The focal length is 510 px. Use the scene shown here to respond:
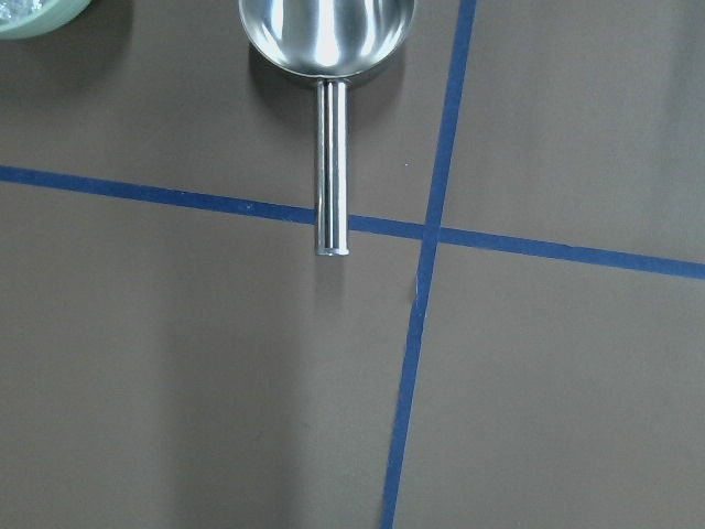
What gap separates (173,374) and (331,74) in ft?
0.704

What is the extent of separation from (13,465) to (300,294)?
22.8cm

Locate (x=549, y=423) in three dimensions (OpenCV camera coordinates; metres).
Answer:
(0.129, 0.106, 0.336)

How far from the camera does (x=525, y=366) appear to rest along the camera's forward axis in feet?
1.091

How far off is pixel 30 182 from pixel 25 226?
2.9cm

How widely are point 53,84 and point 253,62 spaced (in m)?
0.127

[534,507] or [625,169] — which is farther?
[534,507]

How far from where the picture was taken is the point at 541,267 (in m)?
0.327

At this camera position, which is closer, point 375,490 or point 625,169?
point 625,169

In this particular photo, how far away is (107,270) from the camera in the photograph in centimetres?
33.0

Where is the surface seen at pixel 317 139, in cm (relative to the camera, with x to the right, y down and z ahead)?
(-2.0, -6.7, 27.7)

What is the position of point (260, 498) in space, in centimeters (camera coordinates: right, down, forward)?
(-6.3, 15.9, 34.3)

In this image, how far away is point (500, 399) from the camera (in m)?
0.335

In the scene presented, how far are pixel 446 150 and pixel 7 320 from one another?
306mm

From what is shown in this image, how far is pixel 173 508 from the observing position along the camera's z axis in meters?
0.344

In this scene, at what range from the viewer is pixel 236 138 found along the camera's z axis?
0.321m

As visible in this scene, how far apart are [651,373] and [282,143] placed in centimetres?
28.1

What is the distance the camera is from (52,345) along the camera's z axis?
1.098 feet

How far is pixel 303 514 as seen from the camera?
0.344 metres

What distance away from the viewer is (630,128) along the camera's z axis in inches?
12.51
